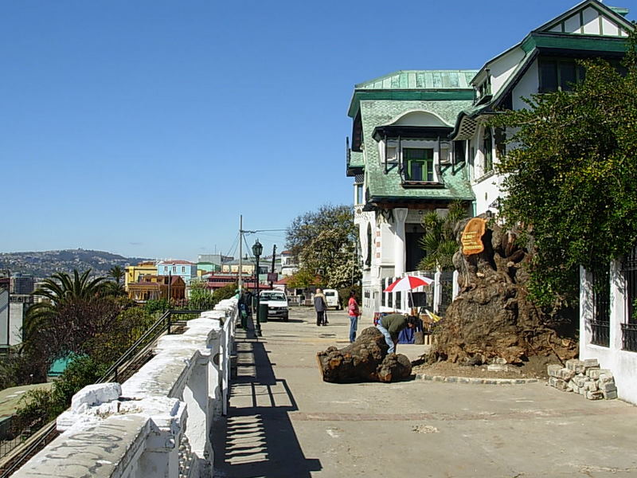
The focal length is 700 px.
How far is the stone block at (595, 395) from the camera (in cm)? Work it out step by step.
Opposite edges: (585, 395), (603, 395)
Real size: about 29.1 cm
Size in pixels = 603 - 585 = 18 px
Distance = focal length * real size / size in pixels = 700 * 29.1 / 18 = 1131.7 cm
